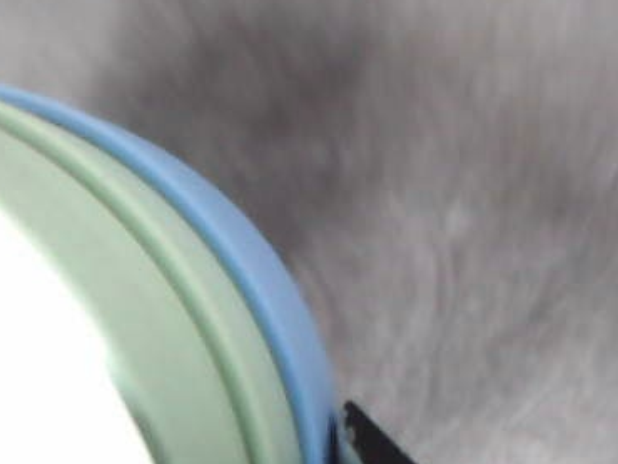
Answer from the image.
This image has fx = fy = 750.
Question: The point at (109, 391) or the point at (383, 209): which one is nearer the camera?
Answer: In the comparison between the point at (109, 391) and the point at (383, 209), the closer to the camera is the point at (109, 391).

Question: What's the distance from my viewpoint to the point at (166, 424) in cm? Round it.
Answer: The estimated depth of the point at (166, 424) from the camera is 8 cm.

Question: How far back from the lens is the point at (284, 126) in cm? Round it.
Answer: The z-distance from the camera to the point at (284, 126) is 19 cm.

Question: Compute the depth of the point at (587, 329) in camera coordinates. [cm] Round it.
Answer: The point at (587, 329) lies at roughly 17 cm from the camera.

